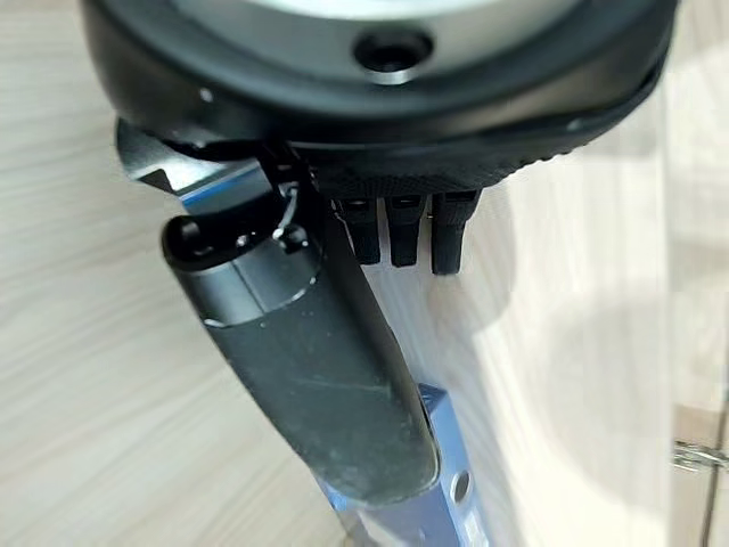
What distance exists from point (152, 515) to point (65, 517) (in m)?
0.060

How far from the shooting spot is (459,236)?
0.463ft

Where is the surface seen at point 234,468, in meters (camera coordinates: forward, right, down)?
(0.328, -0.125, 0.178)

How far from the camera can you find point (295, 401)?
73mm

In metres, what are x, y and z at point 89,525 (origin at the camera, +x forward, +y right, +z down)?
(0.246, -0.201, 0.177)

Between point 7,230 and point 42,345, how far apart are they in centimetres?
7.6

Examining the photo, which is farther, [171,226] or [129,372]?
[129,372]

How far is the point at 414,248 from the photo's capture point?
0.520 ft

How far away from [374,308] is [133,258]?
0.255 m

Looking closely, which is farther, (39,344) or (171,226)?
(39,344)

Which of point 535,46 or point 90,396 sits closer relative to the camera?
point 535,46

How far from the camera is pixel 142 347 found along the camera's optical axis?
26.6 centimetres

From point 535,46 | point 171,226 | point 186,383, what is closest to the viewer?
point 535,46

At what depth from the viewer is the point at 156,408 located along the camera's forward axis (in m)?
0.275

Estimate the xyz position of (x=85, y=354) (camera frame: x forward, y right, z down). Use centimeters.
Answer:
(24.1, -19.6, 5.1)

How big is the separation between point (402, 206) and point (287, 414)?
76 millimetres

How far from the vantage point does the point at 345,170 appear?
0.062 metres

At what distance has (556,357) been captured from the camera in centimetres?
15.4

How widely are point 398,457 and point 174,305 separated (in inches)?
9.99

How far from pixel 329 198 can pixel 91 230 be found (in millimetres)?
247

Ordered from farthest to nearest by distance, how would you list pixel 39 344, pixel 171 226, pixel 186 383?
1. pixel 186 383
2. pixel 39 344
3. pixel 171 226

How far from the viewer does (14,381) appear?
0.705 ft

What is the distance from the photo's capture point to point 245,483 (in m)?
0.338
